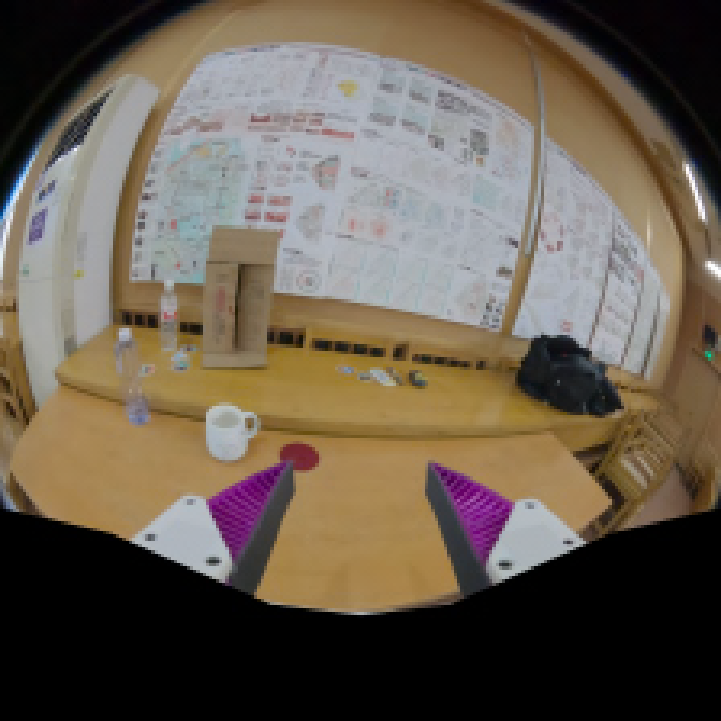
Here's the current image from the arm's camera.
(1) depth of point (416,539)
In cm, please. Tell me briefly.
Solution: Maybe 44.4 cm.
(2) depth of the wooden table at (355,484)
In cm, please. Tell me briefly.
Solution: Maybe 55.6 cm.
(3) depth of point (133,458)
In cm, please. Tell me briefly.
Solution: Maybe 41.5 cm.
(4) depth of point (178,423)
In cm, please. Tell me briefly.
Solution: Maybe 56.7 cm.
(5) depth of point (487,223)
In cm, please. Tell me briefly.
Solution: Maybe 100.9 cm.
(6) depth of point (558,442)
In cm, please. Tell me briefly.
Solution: Maybe 84.8 cm.
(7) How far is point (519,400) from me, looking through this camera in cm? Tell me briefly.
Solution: Looks like 101.3 cm.
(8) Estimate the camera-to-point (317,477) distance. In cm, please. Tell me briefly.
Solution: Somewhere near 54.8 cm.
